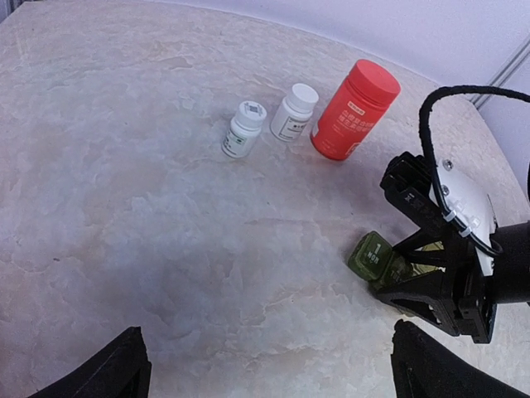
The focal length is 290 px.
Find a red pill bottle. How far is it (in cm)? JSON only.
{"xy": [368, 90], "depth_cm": 24.3}
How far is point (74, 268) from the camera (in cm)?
17.9
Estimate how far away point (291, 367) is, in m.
0.194
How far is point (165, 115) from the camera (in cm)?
27.7
